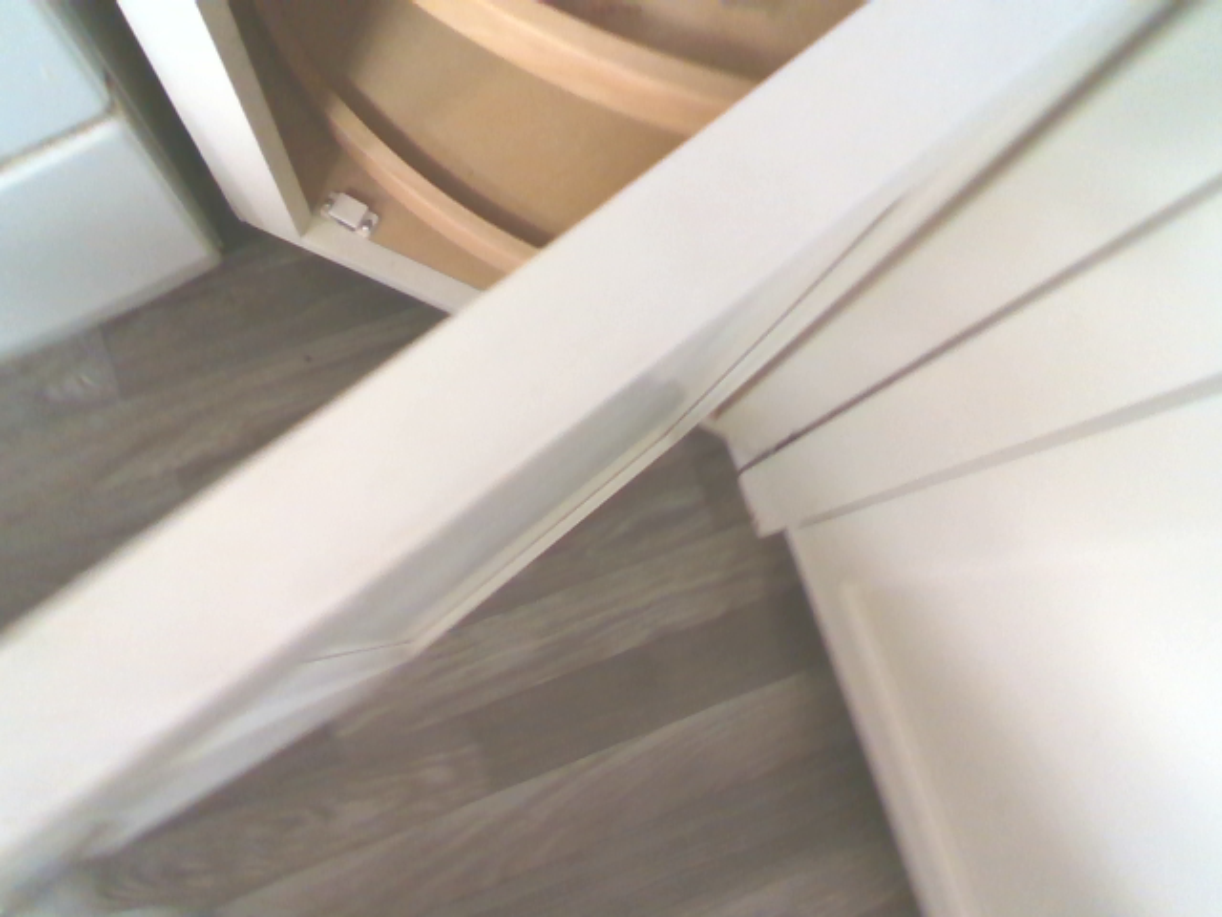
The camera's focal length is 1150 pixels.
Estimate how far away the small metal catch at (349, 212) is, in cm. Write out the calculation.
Actual size: about 3.7 cm
Opposite edges: (327, 201), (374, 226)
Size in pixels = sqrt((374 - 327)^2 + (226 - 201)^2) = 53 px
Distance = focal length * actual size / size in pixels = 1150 * 3.7 / 53 = 80.3 cm
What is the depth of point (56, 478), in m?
0.886
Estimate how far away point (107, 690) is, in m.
0.130
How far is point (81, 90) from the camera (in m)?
0.599
